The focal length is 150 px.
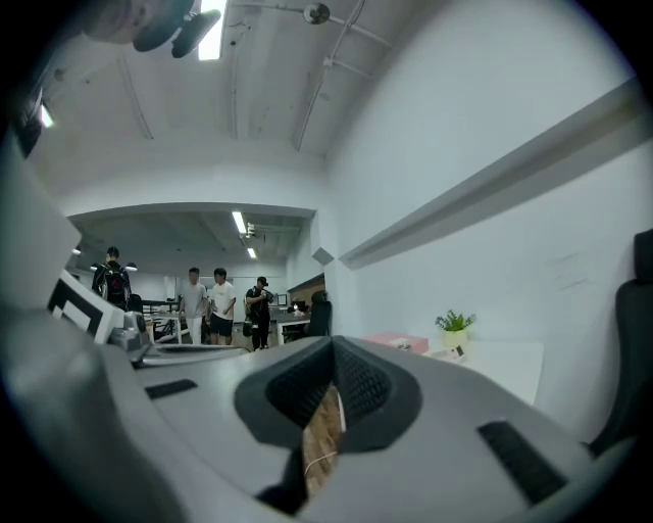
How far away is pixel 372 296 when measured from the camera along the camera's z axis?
1.363 meters

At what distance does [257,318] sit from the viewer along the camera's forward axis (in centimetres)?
285.4

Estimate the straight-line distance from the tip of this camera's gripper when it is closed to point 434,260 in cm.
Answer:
94.1

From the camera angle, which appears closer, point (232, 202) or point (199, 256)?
point (232, 202)

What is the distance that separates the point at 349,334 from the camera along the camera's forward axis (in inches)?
59.79

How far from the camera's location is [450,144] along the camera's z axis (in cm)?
52.2

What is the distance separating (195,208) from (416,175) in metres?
2.226

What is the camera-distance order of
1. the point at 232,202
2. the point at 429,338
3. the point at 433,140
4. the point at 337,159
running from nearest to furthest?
the point at 433,140, the point at 429,338, the point at 232,202, the point at 337,159

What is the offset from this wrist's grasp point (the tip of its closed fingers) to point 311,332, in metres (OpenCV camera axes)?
(-0.243, 0.852, 1.727)

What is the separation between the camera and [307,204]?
1.845 meters

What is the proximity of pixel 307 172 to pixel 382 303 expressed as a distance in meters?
1.924

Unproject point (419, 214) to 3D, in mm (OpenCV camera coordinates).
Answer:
(518, -276, 809)

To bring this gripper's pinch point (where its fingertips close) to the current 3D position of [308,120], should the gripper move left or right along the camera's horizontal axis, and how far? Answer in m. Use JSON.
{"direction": "left", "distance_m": 0.278}

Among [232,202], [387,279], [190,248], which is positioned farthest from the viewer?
[190,248]

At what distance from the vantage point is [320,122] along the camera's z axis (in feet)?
5.222

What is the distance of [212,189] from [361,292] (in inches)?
80.37

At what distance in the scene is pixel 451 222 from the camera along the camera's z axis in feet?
2.312

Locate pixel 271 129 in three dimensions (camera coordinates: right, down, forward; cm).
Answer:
(-86.3, -191.1, 174.5)

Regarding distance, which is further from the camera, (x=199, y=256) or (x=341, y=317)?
(x=199, y=256)

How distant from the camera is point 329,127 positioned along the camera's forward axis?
167.7 cm

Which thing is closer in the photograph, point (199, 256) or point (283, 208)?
point (283, 208)

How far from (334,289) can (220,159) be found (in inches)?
86.64

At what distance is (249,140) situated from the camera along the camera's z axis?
173.6cm

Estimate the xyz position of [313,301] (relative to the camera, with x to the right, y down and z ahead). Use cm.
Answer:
(-23.9, 55.3, 203.2)

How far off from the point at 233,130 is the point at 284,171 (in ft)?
3.213

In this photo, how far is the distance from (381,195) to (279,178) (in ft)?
4.607

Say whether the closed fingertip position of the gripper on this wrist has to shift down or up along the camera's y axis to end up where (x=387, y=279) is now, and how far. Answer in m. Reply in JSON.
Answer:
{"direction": "down", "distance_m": 0.096}
